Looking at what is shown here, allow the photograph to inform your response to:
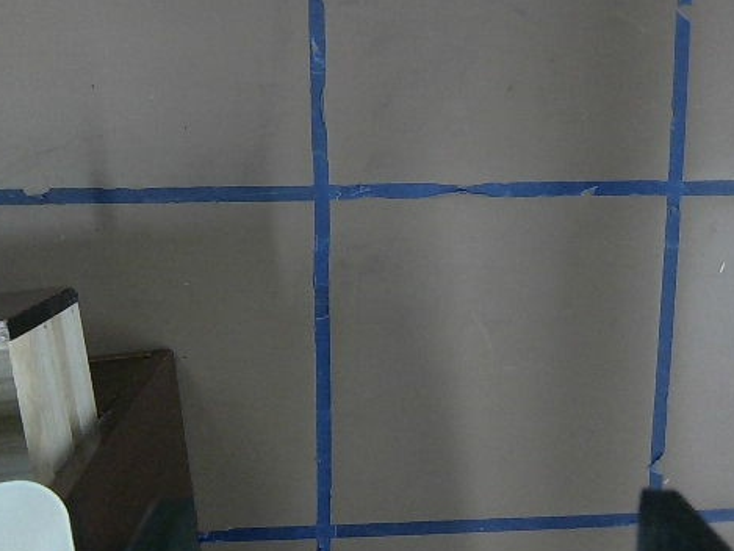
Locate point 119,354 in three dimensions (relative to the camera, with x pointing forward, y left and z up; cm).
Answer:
(48.8, 16.6, -5.3)

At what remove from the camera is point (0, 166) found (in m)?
0.46

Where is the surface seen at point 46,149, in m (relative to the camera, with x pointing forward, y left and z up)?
(0.460, 0.205, 0.081)

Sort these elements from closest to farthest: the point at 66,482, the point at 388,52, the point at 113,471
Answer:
the point at 66,482 → the point at 113,471 → the point at 388,52

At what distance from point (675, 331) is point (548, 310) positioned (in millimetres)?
91

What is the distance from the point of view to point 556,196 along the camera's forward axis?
48.7cm

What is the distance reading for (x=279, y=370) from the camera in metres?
0.50

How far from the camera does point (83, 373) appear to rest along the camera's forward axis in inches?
15.37

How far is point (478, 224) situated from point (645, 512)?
35.4 centimetres

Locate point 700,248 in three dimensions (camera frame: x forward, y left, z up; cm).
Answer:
(50.1, -22.8, 1.9)

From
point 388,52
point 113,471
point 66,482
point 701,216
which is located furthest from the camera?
point 701,216

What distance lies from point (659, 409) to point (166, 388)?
1.111 feet

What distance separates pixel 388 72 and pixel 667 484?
352mm

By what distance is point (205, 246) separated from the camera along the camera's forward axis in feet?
1.57

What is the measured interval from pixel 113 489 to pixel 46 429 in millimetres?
48

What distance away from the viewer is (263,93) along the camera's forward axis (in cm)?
46.2

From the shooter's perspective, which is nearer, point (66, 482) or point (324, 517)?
point (66, 482)

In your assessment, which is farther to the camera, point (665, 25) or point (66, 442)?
point (665, 25)

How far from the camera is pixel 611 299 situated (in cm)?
50.3

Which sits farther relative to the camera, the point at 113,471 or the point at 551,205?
the point at 551,205

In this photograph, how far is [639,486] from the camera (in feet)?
1.74

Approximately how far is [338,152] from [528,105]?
0.13m

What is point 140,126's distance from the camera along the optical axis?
1.513 ft
